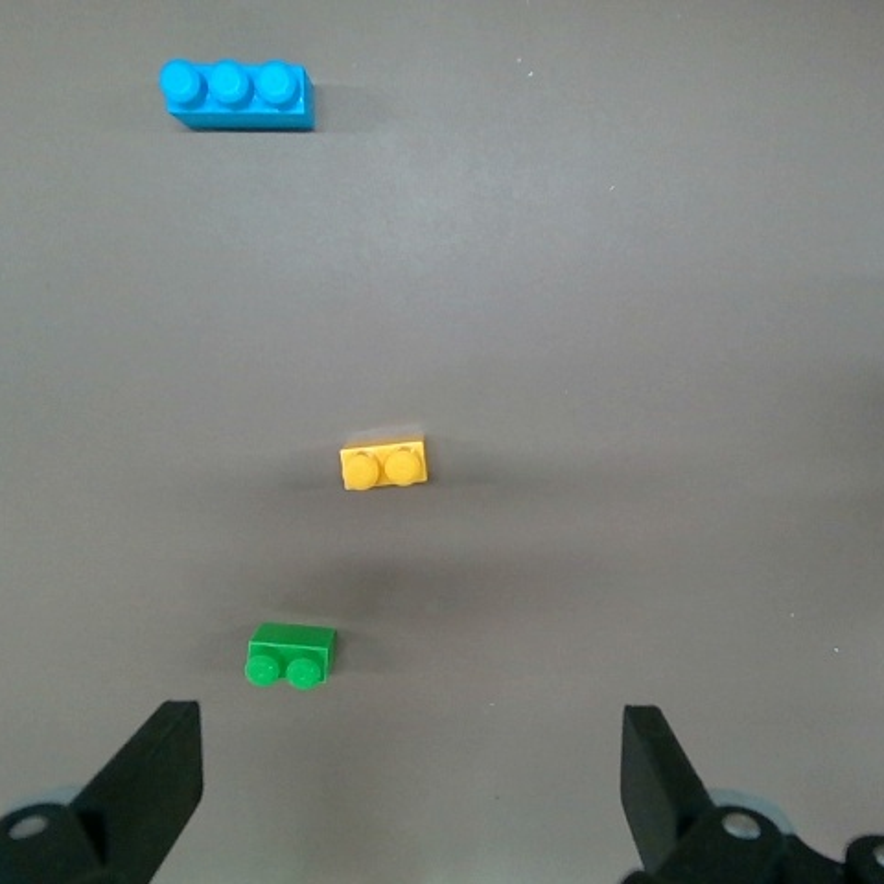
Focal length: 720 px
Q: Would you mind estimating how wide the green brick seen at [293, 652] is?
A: 2.5in
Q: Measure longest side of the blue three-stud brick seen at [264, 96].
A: I'd say 3.8in.
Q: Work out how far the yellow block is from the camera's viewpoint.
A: About 20.9in from the camera.
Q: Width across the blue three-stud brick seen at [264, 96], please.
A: About 1.8in across.
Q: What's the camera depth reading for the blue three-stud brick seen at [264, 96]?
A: Close to 18.9in.
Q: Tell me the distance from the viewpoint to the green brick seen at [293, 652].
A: Its depth is about 22.0in.
